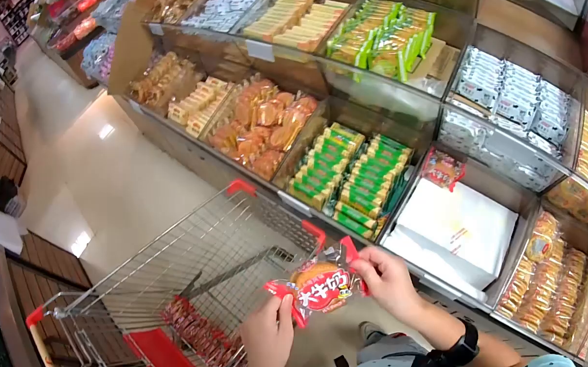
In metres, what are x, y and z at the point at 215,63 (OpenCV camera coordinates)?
(-0.319, -0.484, 1.111)

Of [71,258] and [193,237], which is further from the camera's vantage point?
[71,258]

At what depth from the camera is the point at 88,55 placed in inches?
57.23

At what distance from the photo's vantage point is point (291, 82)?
0.858m

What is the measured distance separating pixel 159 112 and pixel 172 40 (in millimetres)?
377

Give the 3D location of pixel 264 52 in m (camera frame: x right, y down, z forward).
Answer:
(-0.077, -0.337, 0.712)

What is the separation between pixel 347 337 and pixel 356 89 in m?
1.013

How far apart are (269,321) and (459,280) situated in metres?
0.500

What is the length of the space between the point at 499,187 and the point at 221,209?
82.5 centimetres

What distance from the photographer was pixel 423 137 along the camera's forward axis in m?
0.725

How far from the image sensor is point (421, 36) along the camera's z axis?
0.586 metres

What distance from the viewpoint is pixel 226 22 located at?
827 millimetres

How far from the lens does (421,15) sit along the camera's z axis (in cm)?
61.1

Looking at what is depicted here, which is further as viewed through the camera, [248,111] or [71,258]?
[71,258]

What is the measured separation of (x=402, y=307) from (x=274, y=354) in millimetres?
162

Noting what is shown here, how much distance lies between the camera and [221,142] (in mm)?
858

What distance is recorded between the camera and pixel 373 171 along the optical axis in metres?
0.732

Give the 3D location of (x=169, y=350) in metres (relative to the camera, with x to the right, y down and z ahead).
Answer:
(-0.354, 0.471, 0.697)

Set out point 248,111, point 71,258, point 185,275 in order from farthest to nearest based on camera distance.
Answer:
point 71,258
point 185,275
point 248,111

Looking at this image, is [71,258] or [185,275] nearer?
[185,275]

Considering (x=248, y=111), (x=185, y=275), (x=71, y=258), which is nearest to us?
(x=248, y=111)

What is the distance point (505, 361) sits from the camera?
0.862 ft

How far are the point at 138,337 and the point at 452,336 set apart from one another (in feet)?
2.599
